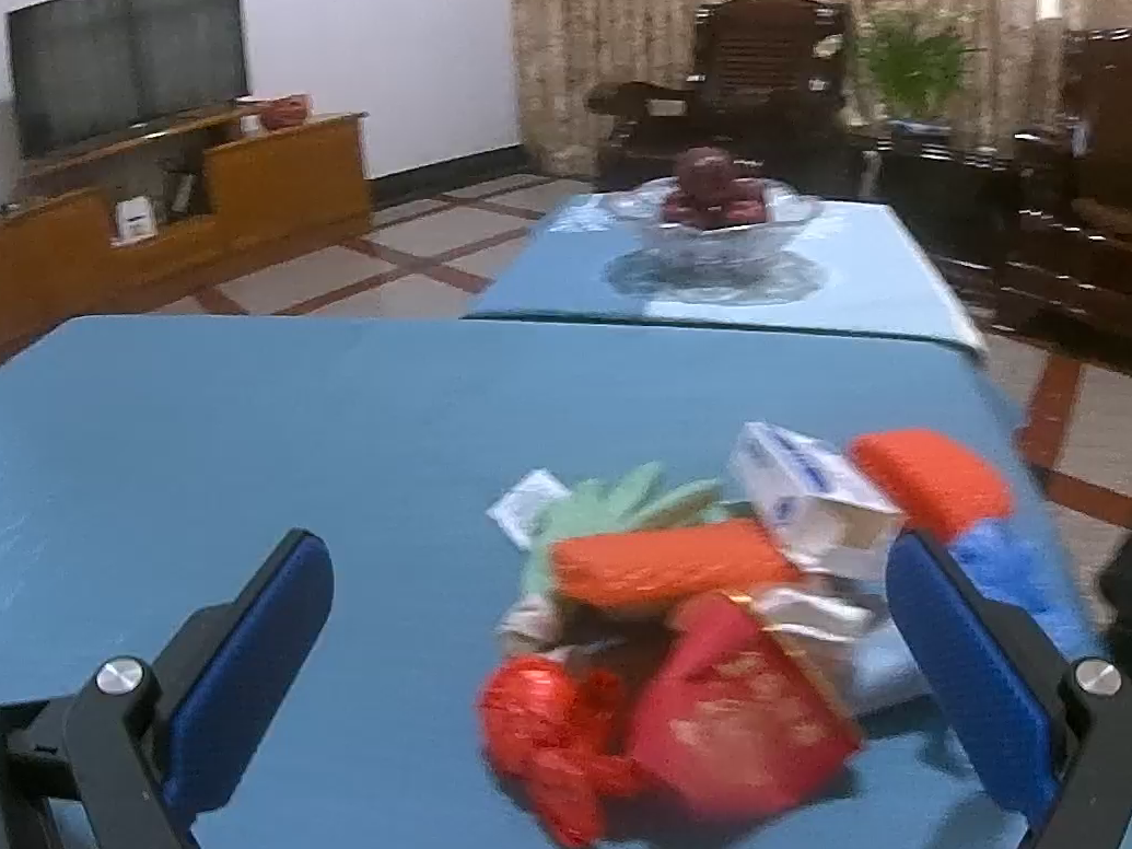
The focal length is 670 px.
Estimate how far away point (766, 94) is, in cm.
210.4
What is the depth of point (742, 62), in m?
2.754
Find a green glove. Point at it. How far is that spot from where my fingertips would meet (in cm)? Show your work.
Where the fingertips would meet: at (610, 528), depth ~ 13.1 cm
Green glove: at (628, 506), depth ~ 37.0 cm
Ahead = object depth - fingertip depth = 37.0 - 13.1 = 23.9 cm
Right of the fingertips ~ 0.9 cm
Down from the fingertips ~ 5.1 cm
Straight-line distance = sqrt(ahead**2 + right**2 + down**2) = sqrt(23.9**2 + 0.9**2 + 5.1**2) = 24.5 cm
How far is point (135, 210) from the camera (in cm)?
229.2
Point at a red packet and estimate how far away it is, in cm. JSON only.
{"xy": [737, 723], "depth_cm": 24.2}
